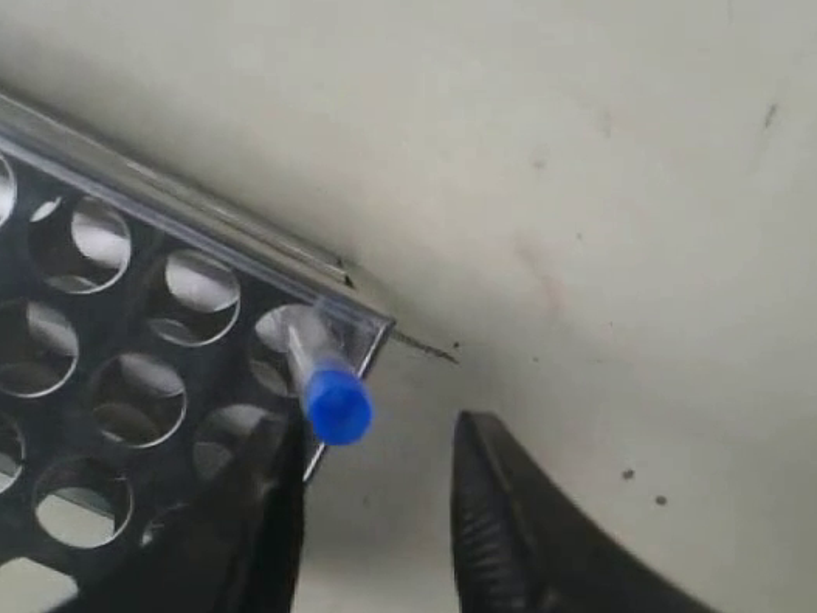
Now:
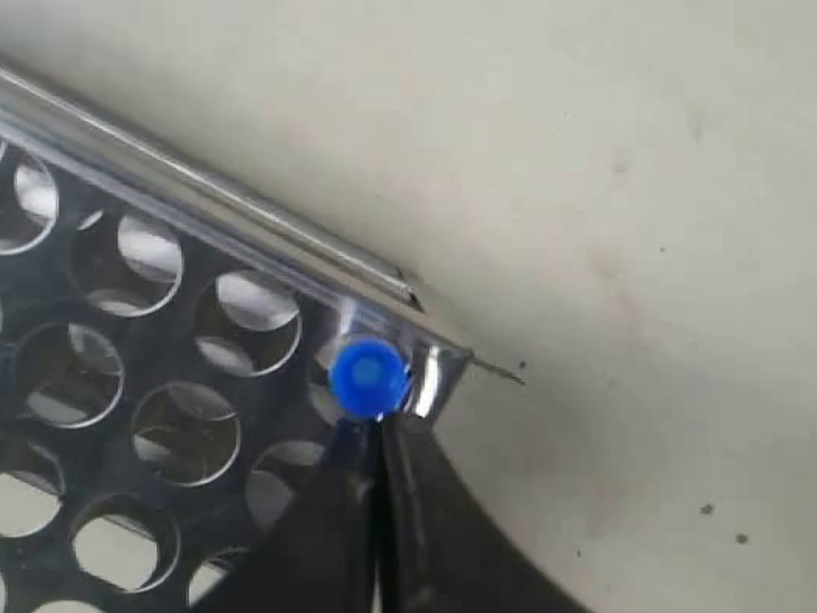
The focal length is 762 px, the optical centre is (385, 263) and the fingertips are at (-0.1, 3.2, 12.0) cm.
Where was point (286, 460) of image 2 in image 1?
[226, 429]
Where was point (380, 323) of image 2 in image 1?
[314, 297]
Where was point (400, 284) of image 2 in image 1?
[338, 270]
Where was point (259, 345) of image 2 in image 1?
[203, 322]
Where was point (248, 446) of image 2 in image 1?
[194, 409]
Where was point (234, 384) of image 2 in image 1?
[180, 354]
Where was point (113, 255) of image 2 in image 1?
[68, 244]
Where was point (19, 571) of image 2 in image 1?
out of view
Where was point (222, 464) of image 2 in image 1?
[171, 427]
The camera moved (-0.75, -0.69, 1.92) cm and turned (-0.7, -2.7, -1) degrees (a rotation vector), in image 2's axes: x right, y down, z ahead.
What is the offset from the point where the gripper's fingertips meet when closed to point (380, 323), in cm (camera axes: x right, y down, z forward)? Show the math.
Same point in image 1: (314, 297)
Lens distortion: small
Corrected for the turn = (314, 297) rotated by (0.7, 2.7, 1) degrees = (350, 287)
Shift in y = 287 − 323 = -36 px
Pixels from centre = 287 − 263 = 24 px
Depth = (focal length × move down − pixels from centre × move ahead) ÷ shift = (762 × (-0.69) − 24 × 1.92) ÷ (-36) = (-525.78 − 46.08) ÷ (-36) = -571.86 ÷ (-36) = 15.9 cm
Right of the camera = (x − centre x) × depth ÷ focal length = (380 − 385) × 15.9 ÷ 762 = -0.1 cm
Down from the camera = (y − centre y) × depth ÷ focal length = (323 − 263) × 15.9 ÷ 762 = 1.3 cm
Offset = (right, down, depth) − fingertips = (-0.1, 1.3, 15.9) − (-0.1, 3.2, 12.0) = (0.0, -1.9, 3.9) cm
Between the fingers? no
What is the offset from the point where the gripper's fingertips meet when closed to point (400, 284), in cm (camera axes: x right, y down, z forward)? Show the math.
Same point in image 1: (338, 270)
Lens distortion: small
Corrected for the turn = (338, 270) rotated by (0.7, 2.7, 1) degrees = (374, 260)
Shift in x = 374 − 400 = -26 px
Pixels from centre = 374 − 385 = -11 px
Depth = (focal length × move right − pixels from centre × move ahead) ÷ shift = (762 × (-0.75) − (-11) × 1.92) ÷ (-26) = (-571.5 − (-21.12)) ÷ (-26) = -550.38 ÷ (-26) = 21.2 cm
Right of the camera = (x − centre x) × depth ÷ focal length = (400 − 385) × 21.2 ÷ 762 = 0.4 cm
Down from the camera = (y − centre y) × depth ÷ focal length = (284 − 263) × 21.2 ÷ 762 = 0.6 cm
Offset = (right, down, depth) − fingertips = (0.4, 0.6, 21.2) − (-0.1, 3.2, 12.0) = (0.5, -2.6, 9.2) cm
Between the fingers? no
